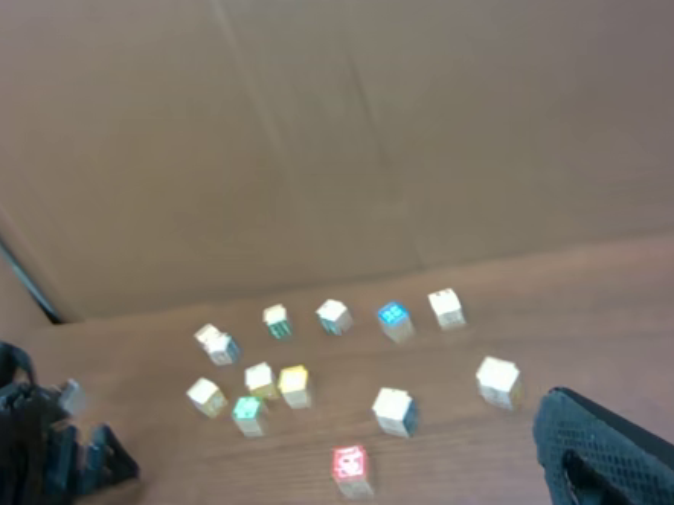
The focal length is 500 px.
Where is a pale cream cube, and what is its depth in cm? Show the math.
Position in the image: (205, 392)
Endpoints: (195, 385), (220, 411)
Apparent span = sqrt((220 - 195)^2 + (411 - 385)^2) = 36 px
True span: about 4.8 cm
Distance from the camera = focal length * true span / apparent span = 500 * 4.8 / 36 = 66.7 cm
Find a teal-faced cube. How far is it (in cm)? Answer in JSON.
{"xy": [276, 315], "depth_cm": 73.3}
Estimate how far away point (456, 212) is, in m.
0.670
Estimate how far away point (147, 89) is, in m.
0.715
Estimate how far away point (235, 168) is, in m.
0.742
